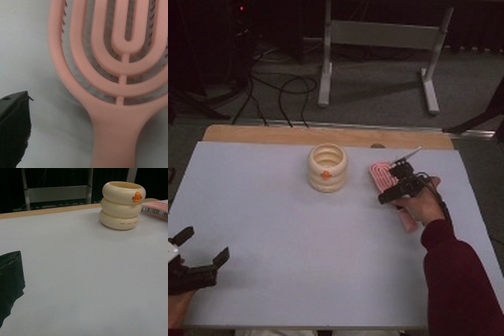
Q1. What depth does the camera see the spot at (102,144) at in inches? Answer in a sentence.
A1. Relative to the camera, the spot at (102,144) sits at a depth of 3.8in.

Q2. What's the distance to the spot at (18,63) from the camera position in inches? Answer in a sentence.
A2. The z-distance from the camera to the spot at (18,63) is 5.0in.

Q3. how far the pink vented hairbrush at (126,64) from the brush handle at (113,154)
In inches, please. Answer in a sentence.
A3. In the real scene, the pink vented hairbrush at (126,64) and the brush handle at (113,154) are separated by 1.6in, point to point.

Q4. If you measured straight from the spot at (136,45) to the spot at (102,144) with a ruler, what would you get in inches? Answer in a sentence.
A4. The spot at (102,144) lies at a distance from the spot at (136,45) of about 1.9in.

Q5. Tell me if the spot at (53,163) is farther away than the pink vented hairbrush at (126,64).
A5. yes

